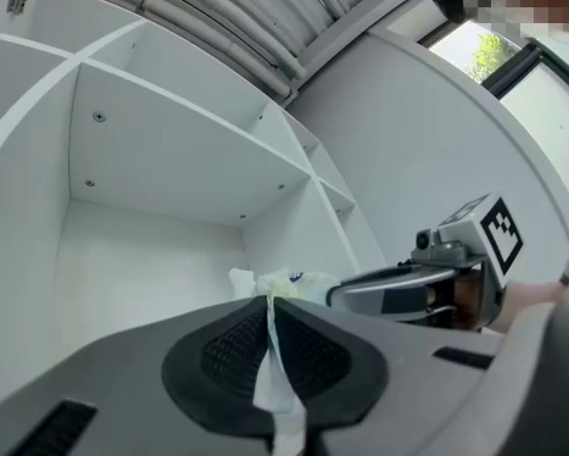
- Check which of the surface at (346, 189) and the surface at (221, 150) is farther from the camera.
= surface at (346, 189)
- please estimate depth for the surface at (132, 163)
Use metres. Digits only.
= 0.199
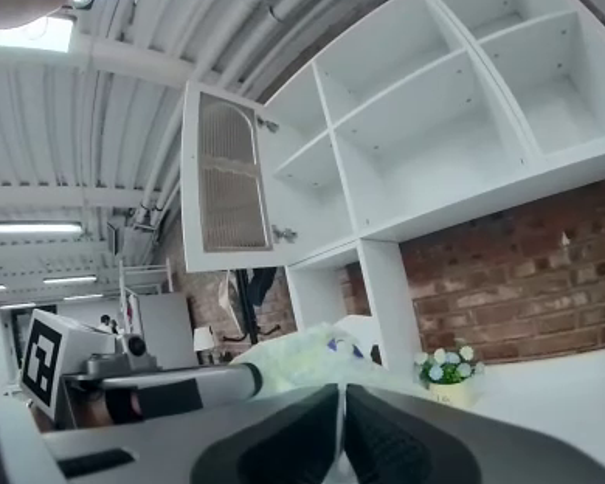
- Check which of the surface at (182, 84) and the surface at (449, 107) is farther from the camera.
= surface at (182, 84)
- please estimate depth for the surface at (445, 459)
Use metres. Digits only.
= 0.036
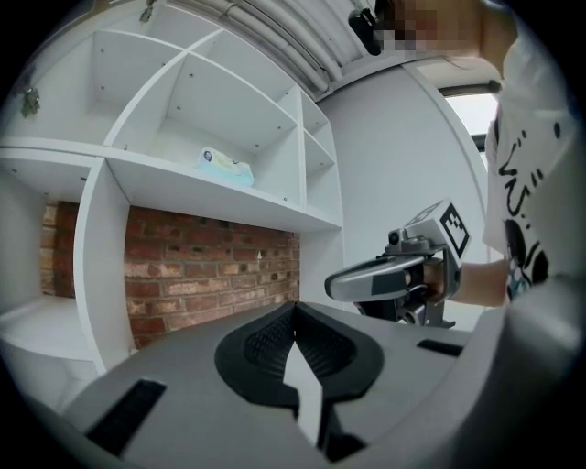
- Check which of the surface at (187, 190) and the surface at (270, 321) is farther from the camera.
= surface at (187, 190)
- please estimate depth for the surface at (223, 169)
Use metres. Digits only.
= 0.258
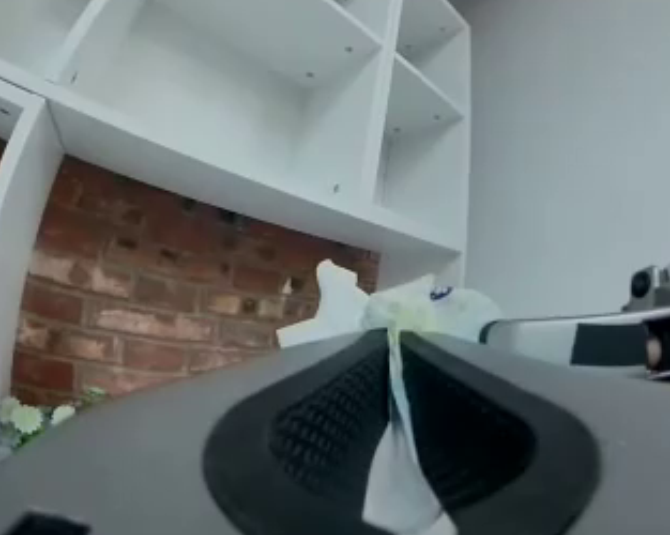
- Check which of the surface at (634, 193) and the surface at (392, 1) is farther from the camera.
= surface at (634, 193)
- please estimate depth for the surface at (217, 114)
Use metres. Digits only.
= 0.563
